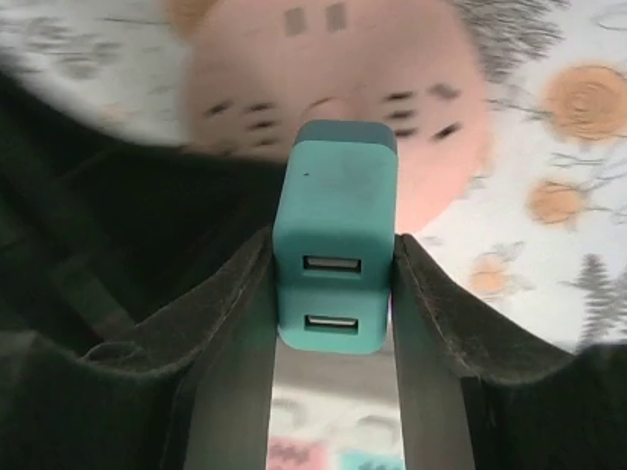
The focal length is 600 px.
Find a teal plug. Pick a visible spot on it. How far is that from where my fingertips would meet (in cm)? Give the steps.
Where the fingertips would meet: at (335, 243), depth ≈ 14.9 cm
Teal plug: at (333, 215), depth ≈ 12.8 cm
Forward = object depth - fingertip depth = 12.8 - 14.9 = -2.1 cm
Right of the fingertips ≈ 0.0 cm
Down from the fingertips ≈ -0.9 cm
Distance = √(forward² + right² + down²) = √((-2.1)² + 0.0² + (-0.9)²) = 2.3 cm
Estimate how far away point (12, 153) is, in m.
0.124
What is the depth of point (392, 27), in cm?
17.7
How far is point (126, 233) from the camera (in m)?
0.152
